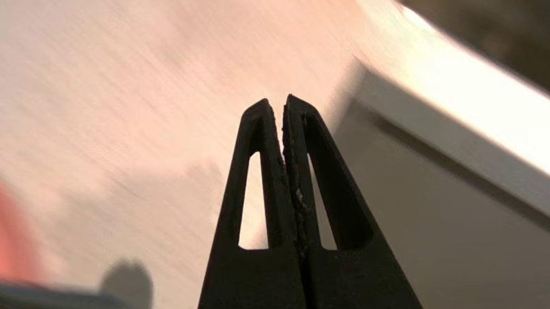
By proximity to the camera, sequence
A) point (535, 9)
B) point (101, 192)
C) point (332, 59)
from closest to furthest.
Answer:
point (101, 192) → point (332, 59) → point (535, 9)

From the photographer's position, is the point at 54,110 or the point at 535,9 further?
the point at 535,9

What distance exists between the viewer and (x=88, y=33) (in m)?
0.319

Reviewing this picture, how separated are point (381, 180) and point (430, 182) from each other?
4.8cm

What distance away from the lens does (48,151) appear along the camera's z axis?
25.8 centimetres

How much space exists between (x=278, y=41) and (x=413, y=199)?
0.228 meters

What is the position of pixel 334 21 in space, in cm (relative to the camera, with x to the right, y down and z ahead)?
(5.6, -12.7, 42.7)

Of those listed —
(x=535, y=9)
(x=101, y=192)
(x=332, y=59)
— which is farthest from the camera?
(x=535, y=9)

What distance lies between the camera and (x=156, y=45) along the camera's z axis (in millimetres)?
334

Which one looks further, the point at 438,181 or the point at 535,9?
the point at 535,9

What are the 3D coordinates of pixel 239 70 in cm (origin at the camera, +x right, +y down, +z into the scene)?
(-2.8, -6.6, 34.7)

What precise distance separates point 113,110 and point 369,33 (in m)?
0.260

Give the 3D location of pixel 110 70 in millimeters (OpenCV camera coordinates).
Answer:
(-116, -59, 306)

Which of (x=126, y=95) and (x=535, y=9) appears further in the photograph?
(x=535, y=9)

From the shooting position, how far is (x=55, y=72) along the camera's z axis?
11.40 inches

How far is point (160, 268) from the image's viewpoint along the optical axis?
243 mm

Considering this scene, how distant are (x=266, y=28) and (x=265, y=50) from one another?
2.9 centimetres

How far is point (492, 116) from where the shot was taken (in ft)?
1.374

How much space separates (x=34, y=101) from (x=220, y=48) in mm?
146

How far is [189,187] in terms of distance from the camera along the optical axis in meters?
0.276

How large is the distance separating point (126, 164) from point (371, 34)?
0.275 meters

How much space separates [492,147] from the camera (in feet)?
1.315

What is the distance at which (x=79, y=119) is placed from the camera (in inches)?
10.88
